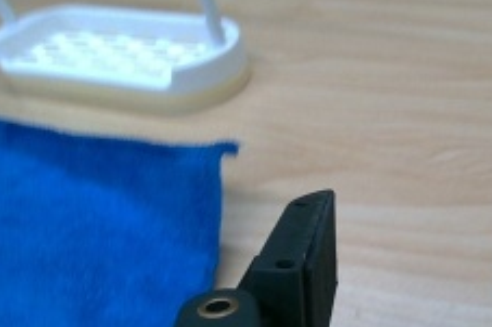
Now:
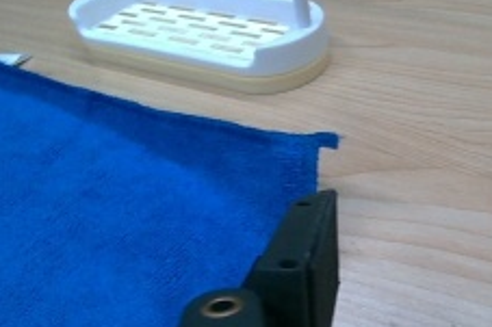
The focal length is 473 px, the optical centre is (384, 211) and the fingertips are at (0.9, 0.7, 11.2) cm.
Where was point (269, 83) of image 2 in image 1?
[190, 101]
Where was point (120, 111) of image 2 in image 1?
[38, 138]
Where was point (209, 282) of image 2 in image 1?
[126, 295]
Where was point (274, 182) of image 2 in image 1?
[184, 194]
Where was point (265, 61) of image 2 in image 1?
[183, 81]
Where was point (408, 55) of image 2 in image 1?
[326, 66]
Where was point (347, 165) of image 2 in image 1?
[263, 173]
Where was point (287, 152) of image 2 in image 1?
[191, 164]
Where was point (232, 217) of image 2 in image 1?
[150, 230]
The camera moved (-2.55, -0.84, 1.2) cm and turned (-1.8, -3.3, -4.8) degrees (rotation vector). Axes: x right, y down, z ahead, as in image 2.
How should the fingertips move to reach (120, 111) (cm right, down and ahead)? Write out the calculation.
Same point in image 1: (38, 138)
Lens distortion: small
Without the rotation = (38, 138) rotated by (1.8, 3.3, 4.8) degrees = (84, 99)
Disparity in x = 84 − 120 = -36 px
Pixels from centre = 84 − 384 = -300 px
Depth = (focal length × move right − pixels from centre × move ahead) / disparity = (473 × (-2.55) − (-300) × 1.2) / (-36) = (-1206.15 − (-360)) / (-36) = -846.15 / (-36) = 23.5 cm
Right of the camera ≈ -13.2 cm
Down from the camera ≈ -5.1 cm
Offset = (right, down, depth) − fingertips = (-13.2, -5.1, 23.5) − (0.9, 0.7, 11.2) = (-14.1, -5.8, 12.3) cm
Between the fingers? no
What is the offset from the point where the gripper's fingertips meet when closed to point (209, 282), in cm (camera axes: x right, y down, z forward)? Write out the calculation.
Same point in image 1: (126, 295)
Lens distortion: small
Without the rotation = (126, 295) rotated by (1.8, 3.3, 4.8) degrees = (156, 258)
Disparity in x = 156 − 209 = -53 px
Pixels from centre = 156 − 384 = -228 px
Depth = (focal length × move right − pixels from centre × move ahead) / disparity = (473 × (-2.55) − (-228) × 1.2) / (-53) = (-1206.15 − (-273.6)) / (-53) = -932.55 / (-53) = 17.6 cm
Right of the camera = (x − centre x) × depth / focal length = (209 − 384) × 17.6 / 473 = -6.5 cm
Down from the camera = (y − centre y) × depth / focal length = (282 − 211) × 17.6 / 473 = 2.6 cm
Offset = (right, down, depth) − fingertips = (-6.5, 2.6, 17.6) − (0.9, 0.7, 11.2) = (-7.4, 1.9, 6.4) cm
Between the fingers? no
